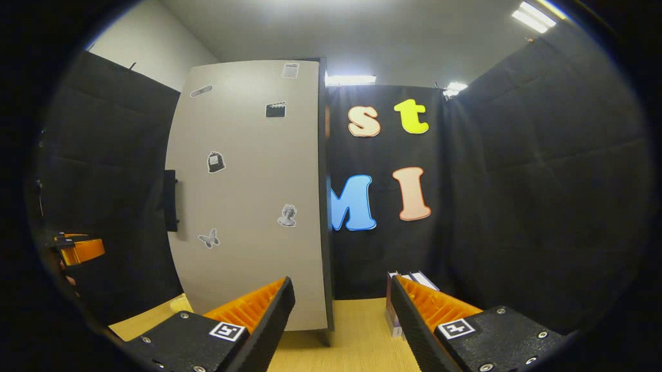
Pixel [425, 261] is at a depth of 0.83 m.
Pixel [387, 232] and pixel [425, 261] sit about 0.26 m from each other.
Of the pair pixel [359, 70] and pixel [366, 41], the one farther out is pixel [359, 70].
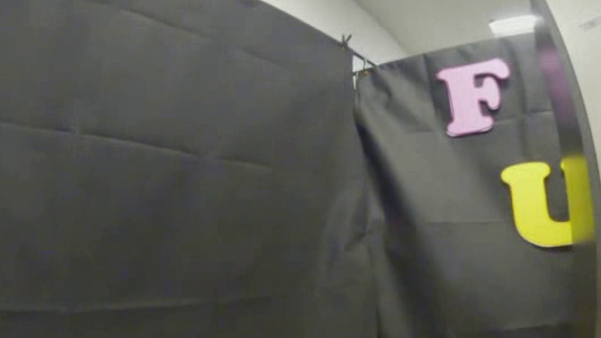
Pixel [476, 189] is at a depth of 1.02 m.
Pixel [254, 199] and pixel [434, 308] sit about 0.65 m from each other.
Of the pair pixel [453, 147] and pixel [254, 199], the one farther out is pixel [453, 147].
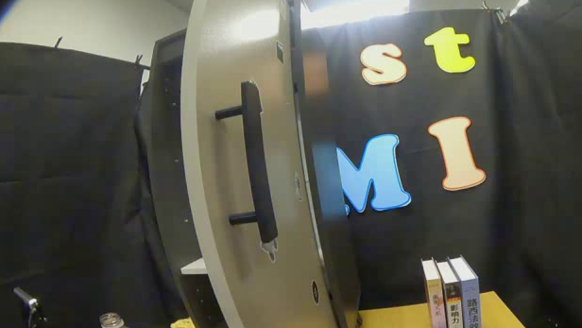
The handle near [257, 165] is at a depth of 0.25 m.
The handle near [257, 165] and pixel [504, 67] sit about 1.06 m from each other.
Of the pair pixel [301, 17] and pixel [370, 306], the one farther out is pixel [370, 306].
